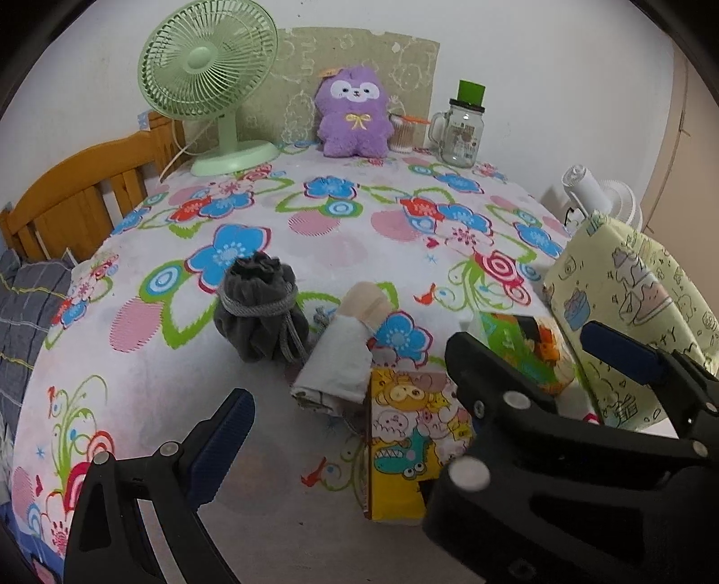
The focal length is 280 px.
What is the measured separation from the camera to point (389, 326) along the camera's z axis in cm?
18.7

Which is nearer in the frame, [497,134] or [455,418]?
[455,418]

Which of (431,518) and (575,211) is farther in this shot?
(575,211)

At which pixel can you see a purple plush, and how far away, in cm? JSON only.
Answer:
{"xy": [353, 112], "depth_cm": 39.1}

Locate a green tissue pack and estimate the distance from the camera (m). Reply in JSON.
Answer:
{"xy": [526, 351], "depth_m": 0.152}

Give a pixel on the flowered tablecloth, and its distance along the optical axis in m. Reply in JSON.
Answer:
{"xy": [315, 234], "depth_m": 0.255}

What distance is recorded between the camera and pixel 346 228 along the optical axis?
0.870ft

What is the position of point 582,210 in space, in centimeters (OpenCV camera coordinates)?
(61.3, -28.8, 55.0)

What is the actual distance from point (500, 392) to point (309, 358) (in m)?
0.100

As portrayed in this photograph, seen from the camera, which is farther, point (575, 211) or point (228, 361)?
point (575, 211)

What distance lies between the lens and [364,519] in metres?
0.105

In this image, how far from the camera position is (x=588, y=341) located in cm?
12.0

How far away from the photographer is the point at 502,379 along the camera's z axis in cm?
7.3

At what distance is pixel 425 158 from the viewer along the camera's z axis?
19.15 inches

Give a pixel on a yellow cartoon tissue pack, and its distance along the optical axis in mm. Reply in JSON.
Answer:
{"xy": [405, 440], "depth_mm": 109}

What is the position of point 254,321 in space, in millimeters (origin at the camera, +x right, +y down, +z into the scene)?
(-57, 4, 137)

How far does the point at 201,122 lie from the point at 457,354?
671mm

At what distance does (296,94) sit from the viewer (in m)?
0.433

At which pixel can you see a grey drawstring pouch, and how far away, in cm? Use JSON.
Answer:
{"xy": [256, 315], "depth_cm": 13.2}

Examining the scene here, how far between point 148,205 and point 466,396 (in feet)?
1.524

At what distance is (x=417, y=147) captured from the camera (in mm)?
551

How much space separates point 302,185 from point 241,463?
0.335 metres

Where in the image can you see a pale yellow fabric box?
[620,288]
